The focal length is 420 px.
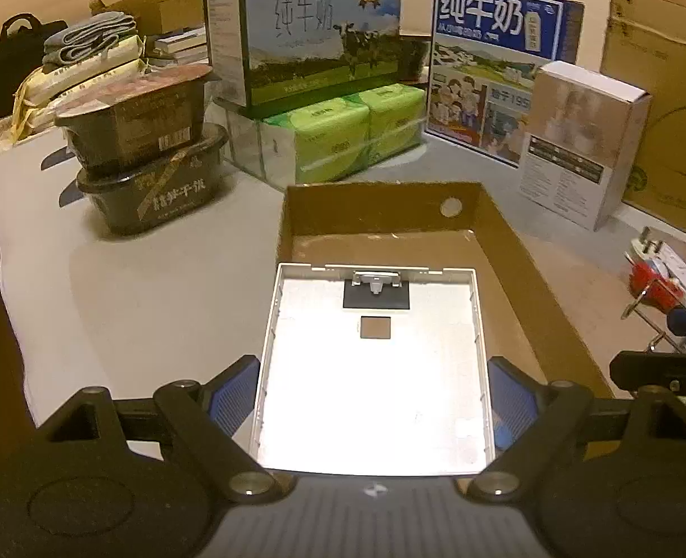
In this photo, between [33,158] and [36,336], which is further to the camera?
[33,158]

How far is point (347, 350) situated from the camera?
0.161 meters

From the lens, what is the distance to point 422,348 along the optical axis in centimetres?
15.9

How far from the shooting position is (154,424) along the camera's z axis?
0.089 meters

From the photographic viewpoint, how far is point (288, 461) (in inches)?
5.43

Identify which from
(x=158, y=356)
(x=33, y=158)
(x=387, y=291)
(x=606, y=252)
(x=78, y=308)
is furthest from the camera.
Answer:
(x=33, y=158)

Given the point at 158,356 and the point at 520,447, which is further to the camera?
the point at 158,356

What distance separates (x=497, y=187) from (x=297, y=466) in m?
0.514

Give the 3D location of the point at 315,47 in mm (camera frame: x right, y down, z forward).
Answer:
(-41, -303, 494)

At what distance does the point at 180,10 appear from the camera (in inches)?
39.62

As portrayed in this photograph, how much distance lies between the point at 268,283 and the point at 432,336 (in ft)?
0.892

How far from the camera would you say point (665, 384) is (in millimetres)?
133

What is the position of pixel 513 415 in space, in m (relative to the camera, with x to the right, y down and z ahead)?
(0.049, 0.041, 0.112)

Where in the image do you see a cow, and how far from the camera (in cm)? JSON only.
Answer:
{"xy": [349, 41], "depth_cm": 52.2}

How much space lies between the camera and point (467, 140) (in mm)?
647

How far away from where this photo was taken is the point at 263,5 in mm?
412

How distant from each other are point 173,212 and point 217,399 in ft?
1.452

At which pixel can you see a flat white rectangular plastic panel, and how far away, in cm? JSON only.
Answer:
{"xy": [372, 371], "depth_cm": 15.5}

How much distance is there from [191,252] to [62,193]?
335 millimetres
